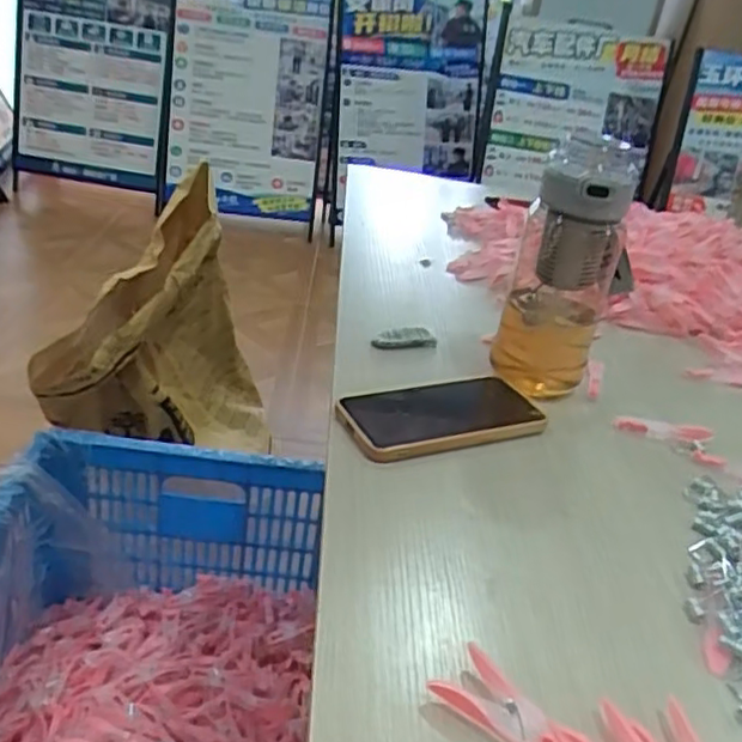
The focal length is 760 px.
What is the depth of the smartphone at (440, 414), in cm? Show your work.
Opposite edges: (347, 432), (535, 405)
Physical span across the line of sight ≈ 14.7 cm
Span in the image = √((535 - 347)² + (432 - 405)²) = 190 px
Depth = focal length × physical span / span in the image = 760 × 14.7 / 190 = 58.8 cm
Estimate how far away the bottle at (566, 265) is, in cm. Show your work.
Opposite edges: (602, 134), (526, 397)
Physical span across the line of sight ≈ 22.3 cm
Span in the image = √((602 - 526)² + (397 - 134)²) = 274 px
Depth = focal length × physical span / span in the image = 760 × 22.3 / 274 = 61.9 cm
